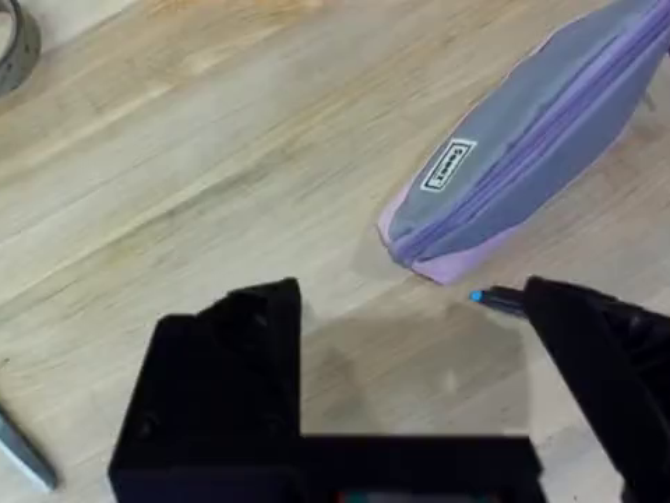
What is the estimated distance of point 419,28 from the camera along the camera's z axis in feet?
1.353

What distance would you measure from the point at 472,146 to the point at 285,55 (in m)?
0.184

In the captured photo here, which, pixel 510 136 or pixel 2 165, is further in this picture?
pixel 2 165

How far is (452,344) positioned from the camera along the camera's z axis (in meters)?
0.362

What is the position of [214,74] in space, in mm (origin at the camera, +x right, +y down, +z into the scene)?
(-99, -144, 411)

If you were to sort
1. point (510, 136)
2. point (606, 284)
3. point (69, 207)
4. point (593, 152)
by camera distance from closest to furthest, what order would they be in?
point (510, 136) → point (593, 152) → point (606, 284) → point (69, 207)

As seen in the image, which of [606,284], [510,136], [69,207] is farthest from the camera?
[69,207]

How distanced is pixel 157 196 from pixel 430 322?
0.751 feet

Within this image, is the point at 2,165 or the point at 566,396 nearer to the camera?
the point at 566,396

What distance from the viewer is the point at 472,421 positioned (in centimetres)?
35.2

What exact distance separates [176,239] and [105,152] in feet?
0.317

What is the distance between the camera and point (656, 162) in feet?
1.262

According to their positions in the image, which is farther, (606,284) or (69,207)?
(69,207)

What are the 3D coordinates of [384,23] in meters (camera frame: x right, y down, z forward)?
(0.039, -0.183, 0.415)

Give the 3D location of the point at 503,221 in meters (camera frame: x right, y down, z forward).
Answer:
(0.104, -0.019, 0.325)

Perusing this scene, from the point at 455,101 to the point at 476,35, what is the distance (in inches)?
2.28

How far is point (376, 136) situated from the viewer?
15.56 inches

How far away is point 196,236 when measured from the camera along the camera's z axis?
1.258 ft

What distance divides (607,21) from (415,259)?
0.572 feet

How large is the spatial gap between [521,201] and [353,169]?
5.05 inches

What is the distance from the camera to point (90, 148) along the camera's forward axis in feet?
1.316

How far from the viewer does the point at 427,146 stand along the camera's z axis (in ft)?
1.287

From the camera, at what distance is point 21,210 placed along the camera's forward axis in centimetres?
39.2
